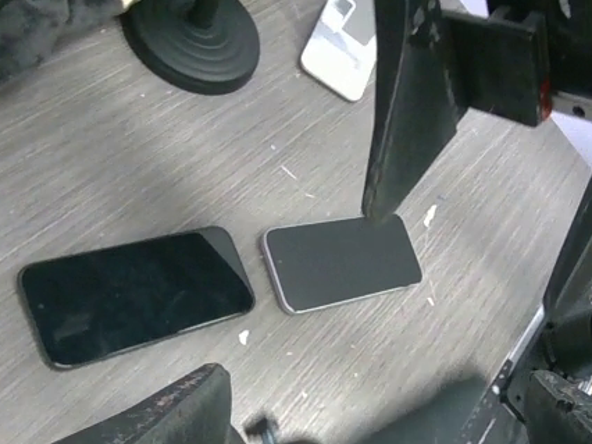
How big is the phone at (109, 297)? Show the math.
Actual size: about 14.4 cm
Edge pixels: (32, 322), (238, 258)
Apparent size = sqrt((238 - 32)^2 + (322 - 258)^2) = 216 px
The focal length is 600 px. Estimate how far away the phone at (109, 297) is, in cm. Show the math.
Distance = focal length * actual size / apparent size = 600 * 14.4 / 216 = 40.0 cm
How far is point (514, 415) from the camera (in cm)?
57.0
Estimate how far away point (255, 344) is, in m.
0.449
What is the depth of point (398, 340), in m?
0.523
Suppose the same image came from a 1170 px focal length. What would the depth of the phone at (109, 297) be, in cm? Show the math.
Distance = focal length * actual size / apparent size = 1170 * 14.4 / 216 = 78.0 cm
